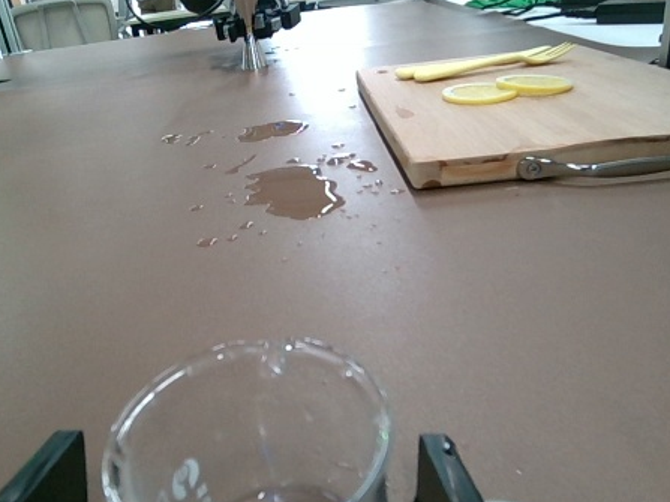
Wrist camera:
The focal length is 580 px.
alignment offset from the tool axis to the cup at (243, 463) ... Left by 0.4 centimetres, down by 0.4 centimetres
